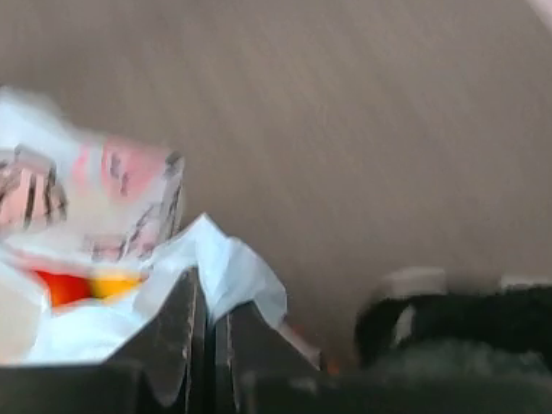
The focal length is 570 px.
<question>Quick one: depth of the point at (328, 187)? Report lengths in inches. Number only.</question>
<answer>19.3</answer>
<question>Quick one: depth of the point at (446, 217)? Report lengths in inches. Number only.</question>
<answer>19.0</answer>
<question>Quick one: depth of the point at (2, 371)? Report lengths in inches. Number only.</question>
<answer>1.3</answer>
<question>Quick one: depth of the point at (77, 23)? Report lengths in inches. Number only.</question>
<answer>21.2</answer>
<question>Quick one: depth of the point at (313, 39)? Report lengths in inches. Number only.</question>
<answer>21.1</answer>
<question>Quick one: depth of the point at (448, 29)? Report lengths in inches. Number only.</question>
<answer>21.3</answer>
